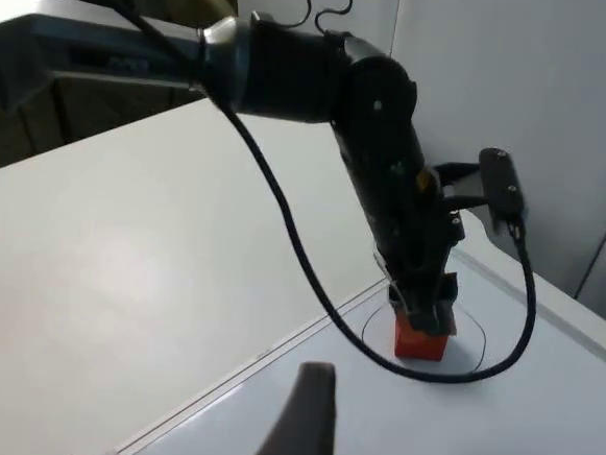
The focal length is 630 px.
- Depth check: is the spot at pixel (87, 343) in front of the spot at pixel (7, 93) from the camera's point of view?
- No
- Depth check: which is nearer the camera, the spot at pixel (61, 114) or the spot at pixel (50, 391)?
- The spot at pixel (50, 391)
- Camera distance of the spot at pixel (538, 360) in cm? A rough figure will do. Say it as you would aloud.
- Sixty-eight centimetres
